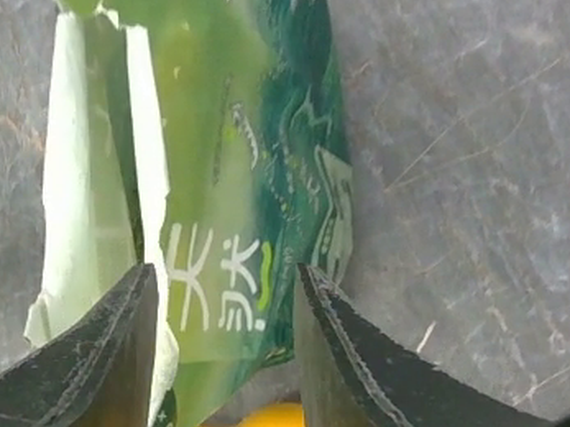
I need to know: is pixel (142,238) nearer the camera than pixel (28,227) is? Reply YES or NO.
YES
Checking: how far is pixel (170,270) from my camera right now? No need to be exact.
0.18 m
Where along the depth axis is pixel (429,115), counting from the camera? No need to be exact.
0.41 m
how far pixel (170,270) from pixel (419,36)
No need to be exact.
0.29 m
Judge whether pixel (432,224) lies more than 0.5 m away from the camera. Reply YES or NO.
NO
